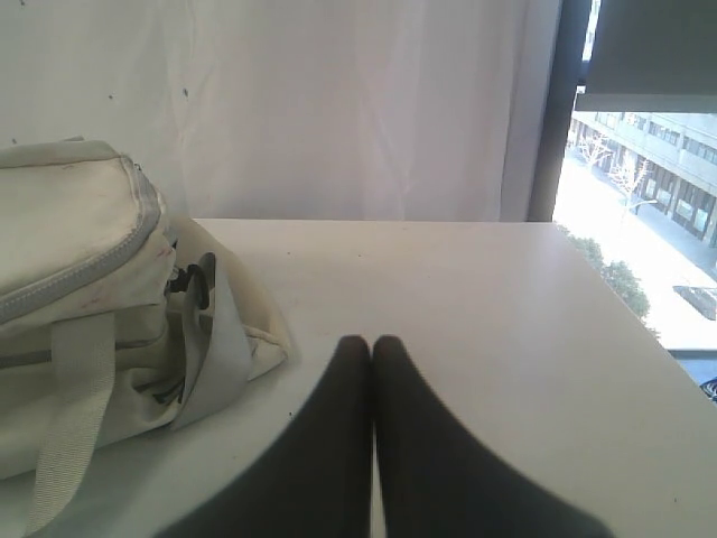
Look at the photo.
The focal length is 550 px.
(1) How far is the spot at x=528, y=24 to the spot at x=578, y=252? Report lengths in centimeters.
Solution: 30.6 cm
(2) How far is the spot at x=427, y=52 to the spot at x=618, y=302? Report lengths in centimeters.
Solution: 38.3 cm
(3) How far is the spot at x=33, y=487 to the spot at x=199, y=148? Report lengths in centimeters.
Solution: 50.0 cm
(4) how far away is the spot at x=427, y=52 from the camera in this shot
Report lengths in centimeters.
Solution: 71.7 cm
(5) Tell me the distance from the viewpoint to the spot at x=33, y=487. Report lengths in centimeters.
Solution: 33.9 cm
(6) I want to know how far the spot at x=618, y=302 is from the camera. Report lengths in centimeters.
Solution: 59.4 cm
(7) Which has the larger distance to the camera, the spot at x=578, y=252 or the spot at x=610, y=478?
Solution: the spot at x=578, y=252
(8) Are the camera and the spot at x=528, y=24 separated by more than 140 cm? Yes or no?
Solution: no
